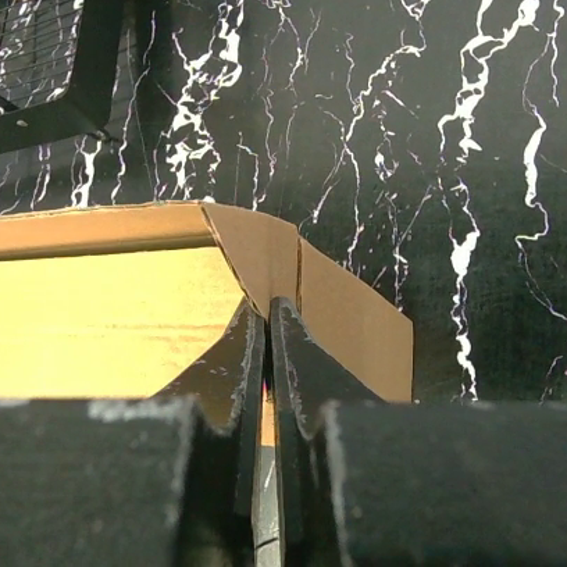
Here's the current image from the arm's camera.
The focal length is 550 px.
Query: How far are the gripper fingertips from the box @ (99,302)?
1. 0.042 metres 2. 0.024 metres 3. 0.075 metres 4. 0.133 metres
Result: 3
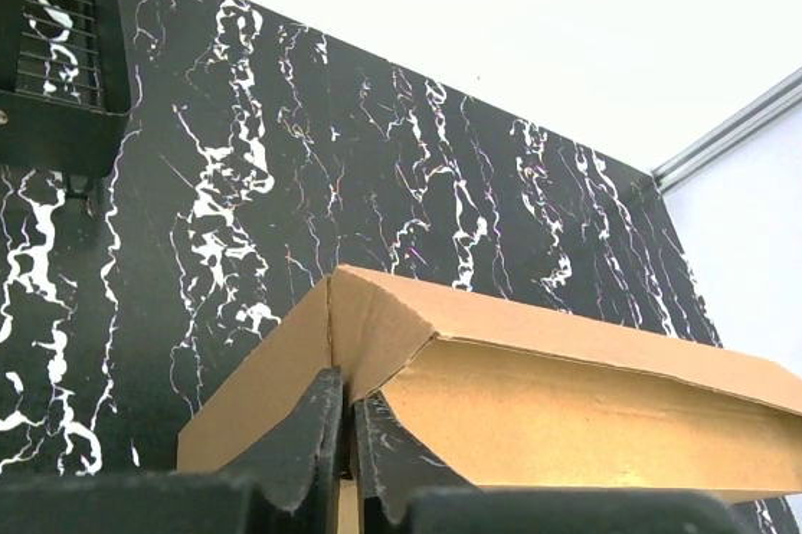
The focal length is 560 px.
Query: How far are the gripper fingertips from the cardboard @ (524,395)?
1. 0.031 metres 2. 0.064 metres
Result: 2
